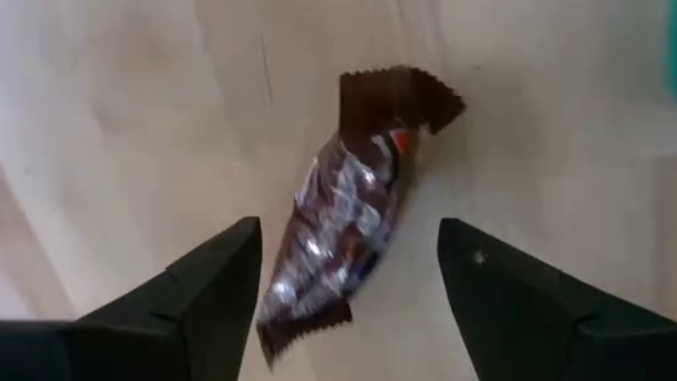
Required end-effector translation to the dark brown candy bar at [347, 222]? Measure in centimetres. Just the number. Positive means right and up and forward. -0.2, 0.1, 0.8
